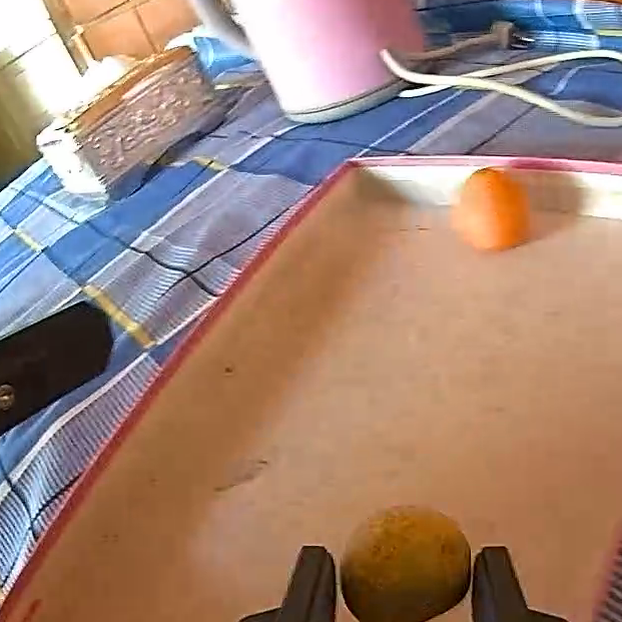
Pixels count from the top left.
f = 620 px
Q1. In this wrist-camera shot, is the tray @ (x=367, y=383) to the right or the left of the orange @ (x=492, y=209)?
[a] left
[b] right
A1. [a] left

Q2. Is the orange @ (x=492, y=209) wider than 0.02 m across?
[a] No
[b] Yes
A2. [b] Yes

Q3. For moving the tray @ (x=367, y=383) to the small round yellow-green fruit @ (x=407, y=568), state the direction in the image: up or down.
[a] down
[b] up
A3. [a] down

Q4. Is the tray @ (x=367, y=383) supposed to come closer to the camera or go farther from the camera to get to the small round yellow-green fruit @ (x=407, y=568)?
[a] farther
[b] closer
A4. [b] closer

